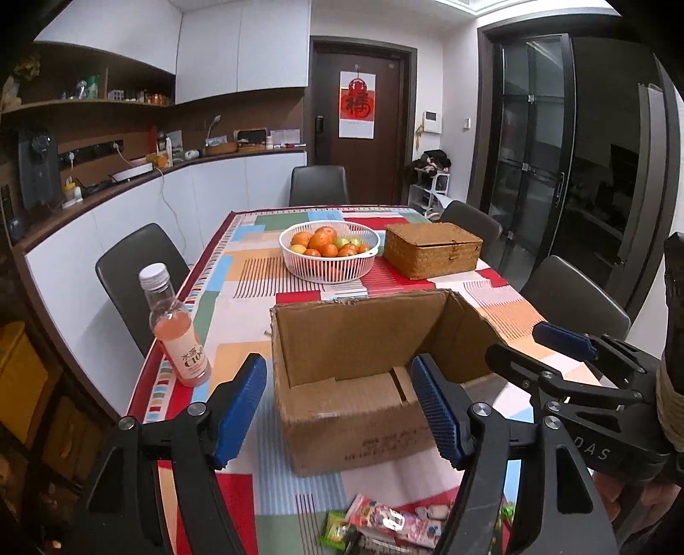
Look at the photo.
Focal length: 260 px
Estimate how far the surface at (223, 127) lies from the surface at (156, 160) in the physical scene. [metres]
0.727
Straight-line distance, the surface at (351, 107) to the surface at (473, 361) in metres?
2.449
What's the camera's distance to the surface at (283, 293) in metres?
0.578
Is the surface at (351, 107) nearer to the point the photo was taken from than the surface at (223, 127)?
No
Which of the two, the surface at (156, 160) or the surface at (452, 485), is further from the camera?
surface at (156, 160)
